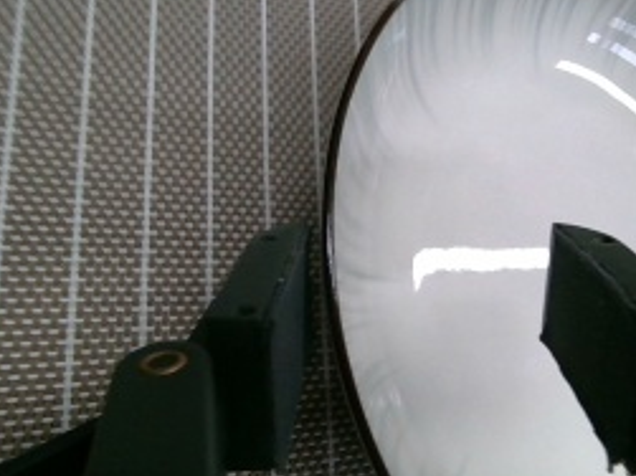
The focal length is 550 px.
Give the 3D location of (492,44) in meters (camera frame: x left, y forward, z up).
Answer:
(-0.048, 0.146, 0.053)

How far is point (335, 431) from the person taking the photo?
0.399ft

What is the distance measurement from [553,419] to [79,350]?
0.113m

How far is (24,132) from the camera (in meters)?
0.115

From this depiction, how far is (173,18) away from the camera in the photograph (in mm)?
130

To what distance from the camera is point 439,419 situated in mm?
122

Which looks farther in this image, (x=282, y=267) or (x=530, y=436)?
(x=530, y=436)

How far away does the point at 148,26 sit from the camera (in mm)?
128

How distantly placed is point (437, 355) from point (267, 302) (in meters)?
0.066

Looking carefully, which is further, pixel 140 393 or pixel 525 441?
pixel 525 441

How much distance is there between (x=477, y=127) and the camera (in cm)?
14.4

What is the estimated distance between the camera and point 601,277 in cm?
7.7

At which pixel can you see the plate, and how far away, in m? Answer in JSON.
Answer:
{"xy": [553, 170], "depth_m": 0.154}

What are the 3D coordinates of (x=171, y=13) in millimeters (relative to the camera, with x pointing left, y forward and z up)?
(33, 130, 51)

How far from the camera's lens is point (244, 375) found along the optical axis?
0.072 metres

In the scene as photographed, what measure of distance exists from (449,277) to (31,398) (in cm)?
9.0

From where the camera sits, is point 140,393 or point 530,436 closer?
point 140,393

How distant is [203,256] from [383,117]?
0.163ft
